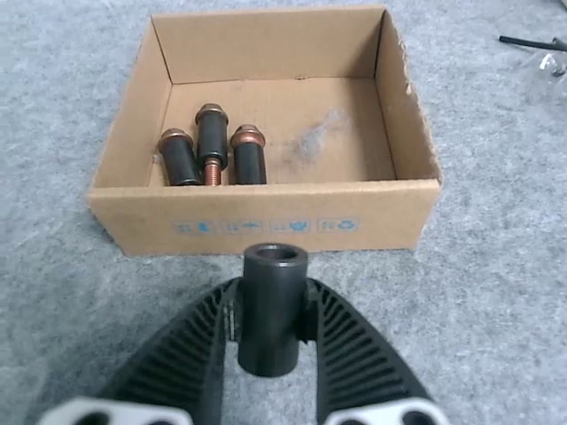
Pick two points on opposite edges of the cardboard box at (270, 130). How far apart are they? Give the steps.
Physical size: about 15.4 cm
Endpoints: (108, 135), (427, 126)
Size in pixels = sqrt((427 - 108)^2 + (135 - 126)^2) = 319 px
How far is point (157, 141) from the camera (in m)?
0.255
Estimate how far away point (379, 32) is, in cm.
26.5
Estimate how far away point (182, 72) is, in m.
0.282
